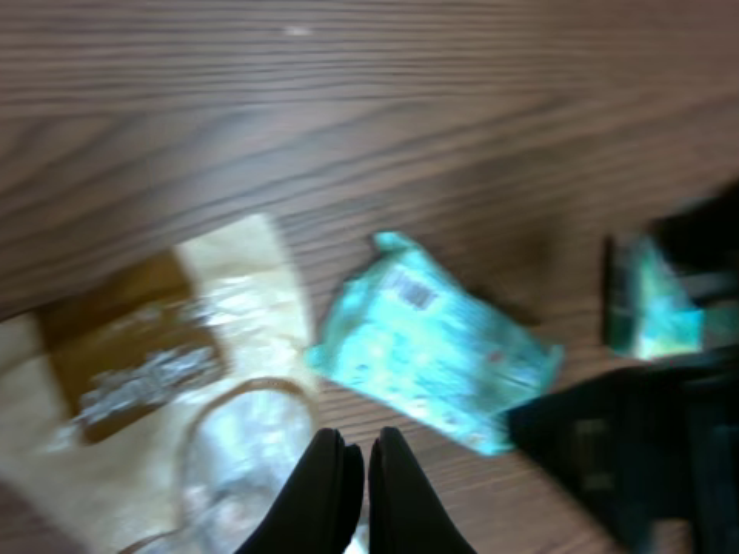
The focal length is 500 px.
**Question:** Depth reading at the surface at 208,387? Round it. Say it as you would aloud.
**Answer:** twenty-two centimetres

**Question:** How far away from the viewer does the surface at 113,402 sit? Round it. Say it as you would aloud.
**Answer:** twenty-one centimetres

**Question:** How far does the camera sit from the surface at 63,368? Round it. Say it as you would aloud.
**Answer:** twenty centimetres

**Question:** How far away from the viewer does the surface at 608,380 sit? Round it. Say it as you would aloud.
**Answer:** twenty centimetres

**Question:** What is the distance between the camera and the surface at 39,93? Round it. Say it as you would aloud.
**Answer:** twenty centimetres

**Question:** In this picture, how far from the camera is the surface at 5,500? Round it. Say it as you would aloud.
**Answer:** twenty-one centimetres

